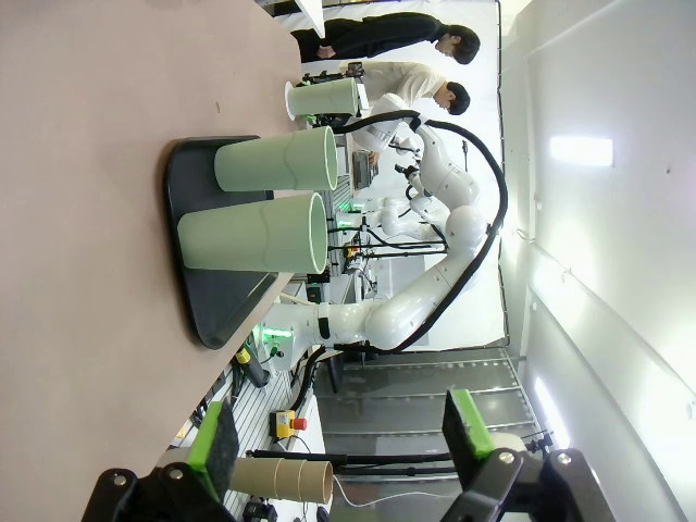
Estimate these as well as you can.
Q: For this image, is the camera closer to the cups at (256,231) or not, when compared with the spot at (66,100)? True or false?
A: False
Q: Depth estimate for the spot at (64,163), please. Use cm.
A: 24.3 cm
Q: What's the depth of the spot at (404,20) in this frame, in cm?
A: 173.6 cm
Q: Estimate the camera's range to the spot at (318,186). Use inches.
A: 19.5 in
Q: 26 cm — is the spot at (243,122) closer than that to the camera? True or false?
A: False
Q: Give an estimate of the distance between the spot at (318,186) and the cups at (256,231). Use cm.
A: 14.0 cm
